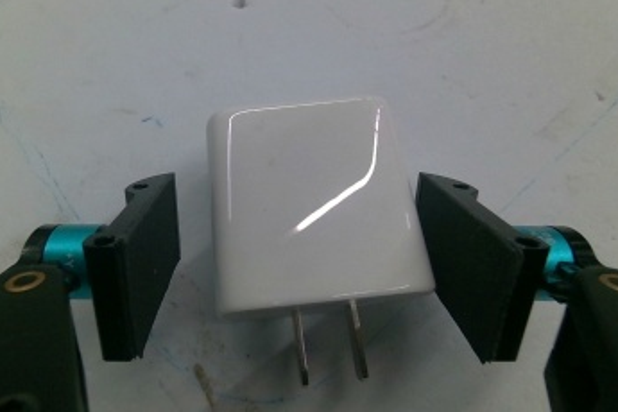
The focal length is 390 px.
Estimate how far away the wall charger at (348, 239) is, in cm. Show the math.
Physical size ≈ 4.2 cm
Edges: (216, 251), (421, 233)
Apparent size = √((421 - 216)² + (251 - 233)²) = 206 px
Depth = focal length · physical size / apparent size = 390 · 4.2 / 206 = 8.0 cm
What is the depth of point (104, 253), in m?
0.066
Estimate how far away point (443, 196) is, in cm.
8.0
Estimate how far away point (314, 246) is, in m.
0.079
